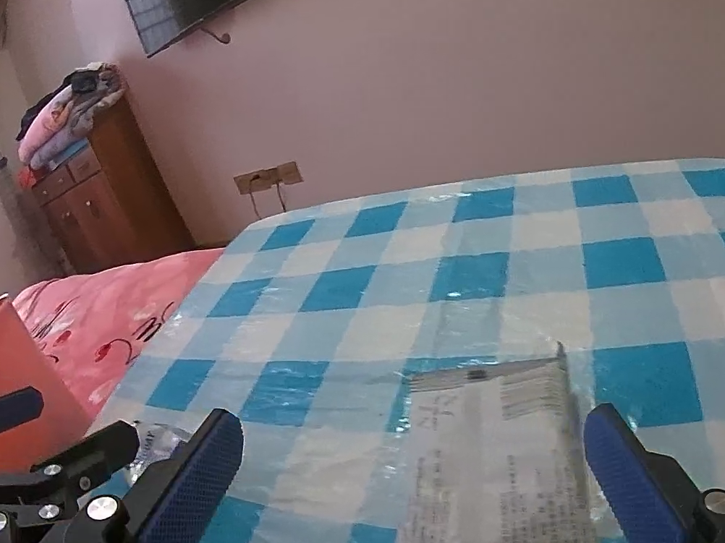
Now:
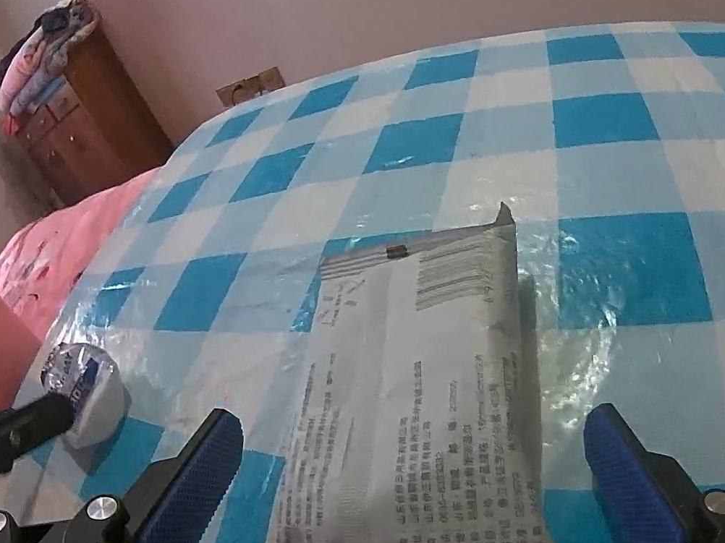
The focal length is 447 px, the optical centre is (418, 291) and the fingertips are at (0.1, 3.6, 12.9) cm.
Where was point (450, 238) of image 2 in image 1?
[522, 368]
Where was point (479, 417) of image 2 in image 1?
[558, 489]
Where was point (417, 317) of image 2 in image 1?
[505, 425]
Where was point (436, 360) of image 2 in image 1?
[524, 454]
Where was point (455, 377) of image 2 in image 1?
[539, 464]
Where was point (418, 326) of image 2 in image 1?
[507, 431]
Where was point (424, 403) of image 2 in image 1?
[518, 482]
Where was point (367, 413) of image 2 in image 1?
[474, 491]
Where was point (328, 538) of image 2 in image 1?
out of view
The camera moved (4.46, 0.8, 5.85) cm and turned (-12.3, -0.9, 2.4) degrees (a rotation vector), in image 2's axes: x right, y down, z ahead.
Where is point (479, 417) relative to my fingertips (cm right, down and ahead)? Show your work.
Match in image 1: (558, 489)
Lens distortion: too large to triangulate
Depth by eye ≈ 11.0 cm
Right of the camera = (x - centre x) * depth / focal length = (479 - 418) * 11.0 / 447 = 1.5 cm
Down from the camera = (y - centre y) * depth / focal length = (417 - 291) * 11.0 / 447 = 3.1 cm
Offset = (right, down, depth) - fingertips = (1.5, 3.1, 11.0) - (0.1, 3.6, 12.9) = (1.4, -0.5, -1.9) cm
Is that point where the fingertips would close? yes
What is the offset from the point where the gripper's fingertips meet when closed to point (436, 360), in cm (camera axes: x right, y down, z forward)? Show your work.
Match in image 1: (524, 454)
Lens distortion: too large to triangulate
Depth by eye ≈ 12.8 cm
Right of the camera = (x - centre x) * depth / focal length = (436 - 418) * 12.8 / 447 = 0.5 cm
Down from the camera = (y - centre y) * depth / focal length = (360 - 291) * 12.8 / 447 = 2.0 cm
Offset = (right, down, depth) - fingertips = (0.5, 2.0, 12.8) - (0.1, 3.6, 12.9) = (0.4, -1.6, -0.1) cm
Is that point where the fingertips would close? maybe
